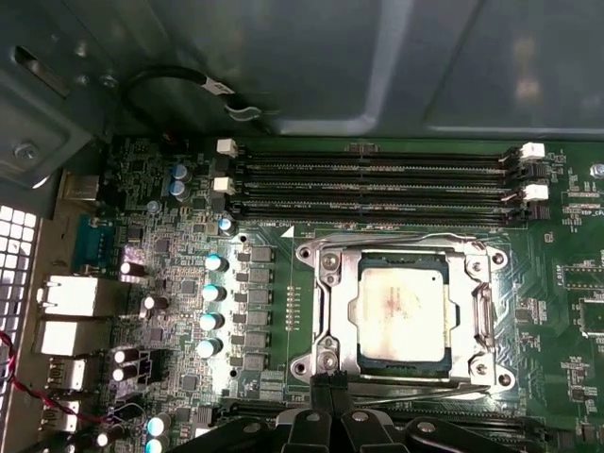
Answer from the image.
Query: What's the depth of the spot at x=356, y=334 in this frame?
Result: Approximately 17.3 cm.
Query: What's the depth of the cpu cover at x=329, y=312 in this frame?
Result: Approximately 17.8 cm.
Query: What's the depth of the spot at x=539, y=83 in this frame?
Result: Approximately 14.9 cm.
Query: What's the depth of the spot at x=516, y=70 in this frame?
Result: Approximately 14.2 cm.
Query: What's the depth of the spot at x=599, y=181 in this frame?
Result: Approximately 18.6 cm.
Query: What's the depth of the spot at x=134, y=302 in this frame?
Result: Approximately 19.0 cm.
